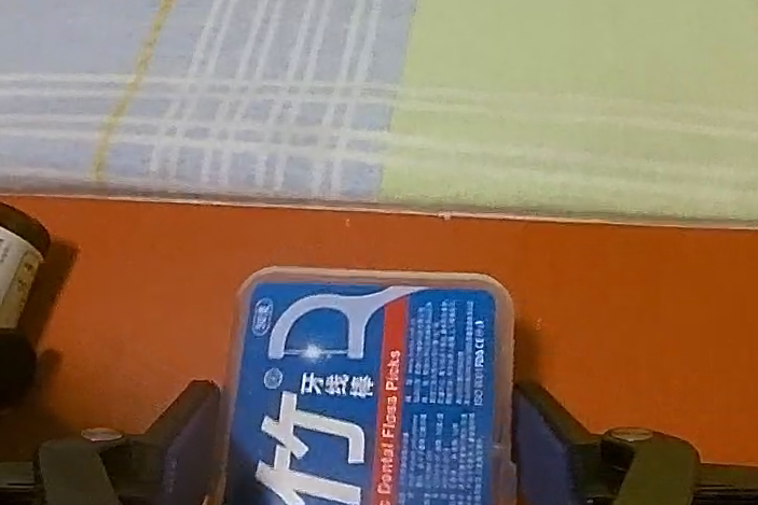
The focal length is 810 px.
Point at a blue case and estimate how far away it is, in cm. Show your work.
Position in the image: (369, 493)
Opposite edges: (227, 441), (508, 453)
Size in pixels = √((508 - 227)² + (453 - 441)²) = 281 px
True size ≈ 4.6 cm
Distance from the camera = focal length × true size / size in pixels = 810 × 4.6 / 281 = 13.3 cm
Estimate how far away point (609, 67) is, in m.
0.211
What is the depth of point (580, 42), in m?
0.216
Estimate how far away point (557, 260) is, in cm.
18.7
